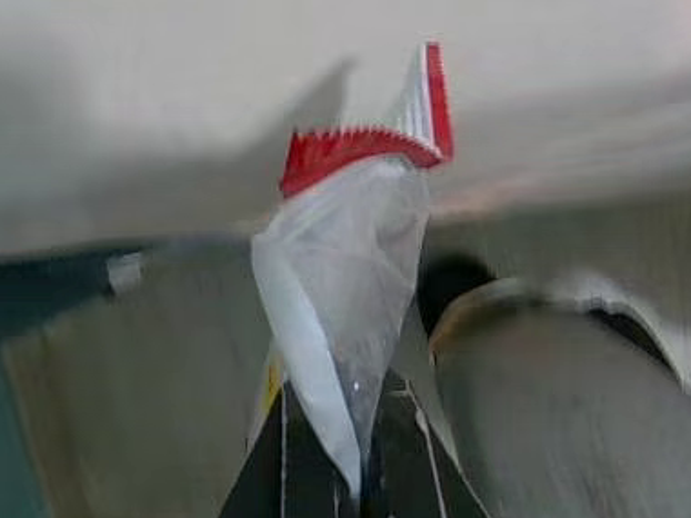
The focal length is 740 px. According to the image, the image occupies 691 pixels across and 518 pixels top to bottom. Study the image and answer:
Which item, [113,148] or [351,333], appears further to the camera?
[113,148]

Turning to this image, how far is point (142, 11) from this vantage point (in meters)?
0.18

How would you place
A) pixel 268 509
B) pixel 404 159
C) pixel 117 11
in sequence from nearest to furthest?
pixel 268 509 < pixel 404 159 < pixel 117 11

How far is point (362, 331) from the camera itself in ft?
0.29

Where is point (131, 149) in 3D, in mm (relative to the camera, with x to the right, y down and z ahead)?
(-56, -28, 192)

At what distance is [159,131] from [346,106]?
0.05 meters

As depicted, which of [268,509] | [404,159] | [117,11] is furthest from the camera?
[117,11]

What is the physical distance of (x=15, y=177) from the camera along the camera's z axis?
0.656 ft

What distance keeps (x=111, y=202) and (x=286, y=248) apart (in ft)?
0.42

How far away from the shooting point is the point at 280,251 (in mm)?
89

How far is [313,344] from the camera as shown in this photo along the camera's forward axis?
0.08 m

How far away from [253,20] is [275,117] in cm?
2.3

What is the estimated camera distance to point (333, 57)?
17.5 centimetres

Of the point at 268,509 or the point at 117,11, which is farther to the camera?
the point at 117,11

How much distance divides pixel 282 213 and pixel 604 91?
0.10m

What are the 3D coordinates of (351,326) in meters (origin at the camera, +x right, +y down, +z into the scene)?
(0.001, 0.008, 0.087)

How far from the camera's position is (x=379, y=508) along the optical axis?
0.242 ft

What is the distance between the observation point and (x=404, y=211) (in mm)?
100

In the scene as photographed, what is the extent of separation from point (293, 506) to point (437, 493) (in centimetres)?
1.5

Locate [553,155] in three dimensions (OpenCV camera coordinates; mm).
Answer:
(51, -25, 190)

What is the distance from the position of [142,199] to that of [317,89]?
0.195 feet

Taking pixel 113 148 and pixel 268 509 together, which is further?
pixel 113 148

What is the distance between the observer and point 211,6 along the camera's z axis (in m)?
0.18
